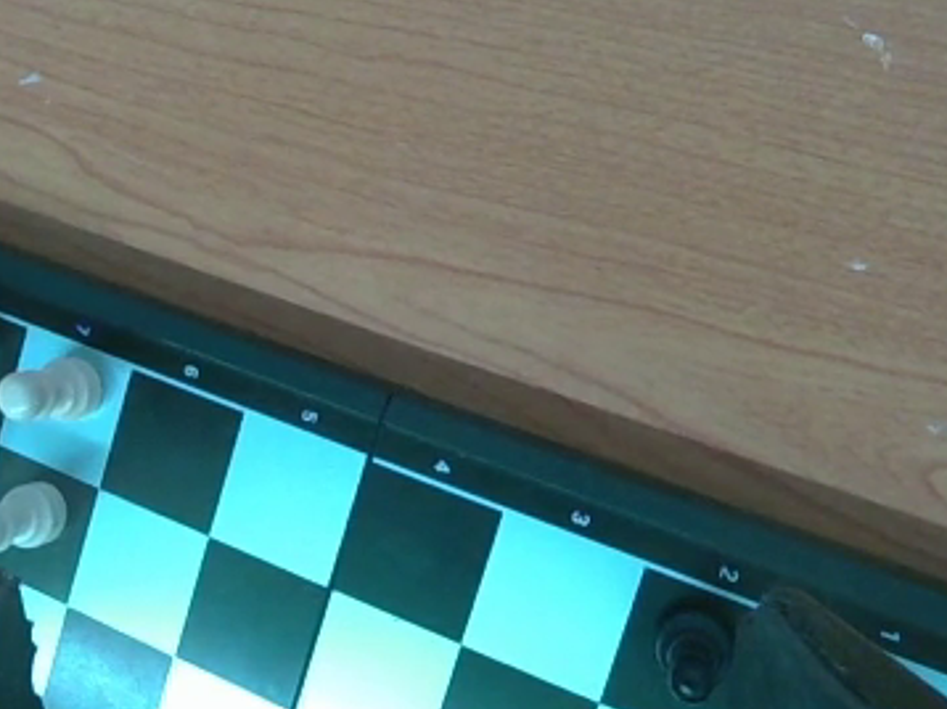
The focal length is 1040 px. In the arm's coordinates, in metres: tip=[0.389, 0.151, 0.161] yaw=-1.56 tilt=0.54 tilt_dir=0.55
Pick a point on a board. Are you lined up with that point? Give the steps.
Board: pixel (345, 617)
Where the gripper would land: (589, 427)
Error right in the picture: about -0.053 m
Error up in the picture: about -0.044 m
Picture right, in the arm's axes = (cos(yaw), sin(yaw)) = (cos(-1.56), sin(-1.56)) = (0.011, -1.000)
Picture up, in the arm's axes = (-sin(yaw), cos(yaw)) = (1.000, 0.011)
Move = error right * picture right + error up * picture up = -0.053 * (0.011, -1.000) + (-0.044) * (1.000, 0.011) = (-0.045, 0.053) m
Goal = tip + move = (0.389, 0.151) + (-0.045, 0.053) = (0.344, 0.204) m
Distance to move = sqrt((-0.045)^2 + 0.053^2) = 0.070 m
Lined up (within 0.02 m)? 0.070 >= 0.02, so no
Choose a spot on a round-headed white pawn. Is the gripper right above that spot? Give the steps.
Round-headed white pawn: pixel (64, 390)
Where the gripper would land: (589, 427)
Error right in the picture: about -0.119 m
Error up in the picture: about 0.006 m
Picture right, in the arm's axes = (cos(yaw), sin(yaw)) = (cos(-1.56), sin(-1.56)) = (0.011, -1.000)
Picture up, in the arm's axes = (-sin(yaw), cos(yaw)) = (1.000, 0.011)
Move = error right * picture right + error up * picture up = -0.119 * (0.011, -1.000) + 0.006 * (1.000, 0.011) = (0.005, 0.119) m
Goal = tip + move = (0.389, 0.151) + (0.005, 0.119) = (0.394, 0.270) m
Distance to move = sqrt(0.005^2 + 0.119^2) = 0.119 m
Lined up (within 0.02 m)? 0.119 >= 0.02, so no
